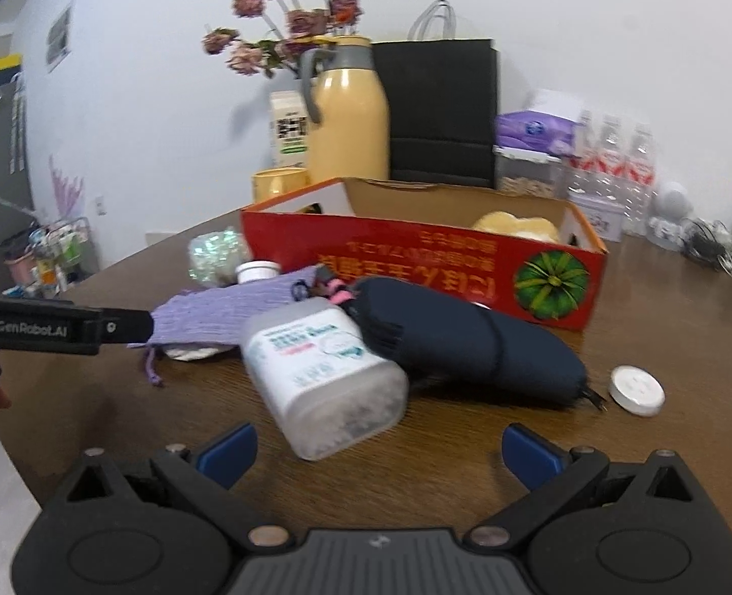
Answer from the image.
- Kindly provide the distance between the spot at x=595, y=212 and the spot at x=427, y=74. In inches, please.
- 15.0 in
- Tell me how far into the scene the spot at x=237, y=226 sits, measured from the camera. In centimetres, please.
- 59.4 cm
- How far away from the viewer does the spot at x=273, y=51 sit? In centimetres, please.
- 65.4 cm
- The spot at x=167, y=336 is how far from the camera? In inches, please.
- 9.6 in
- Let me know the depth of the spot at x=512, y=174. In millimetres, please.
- 587 mm
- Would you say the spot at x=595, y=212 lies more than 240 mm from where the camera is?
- yes
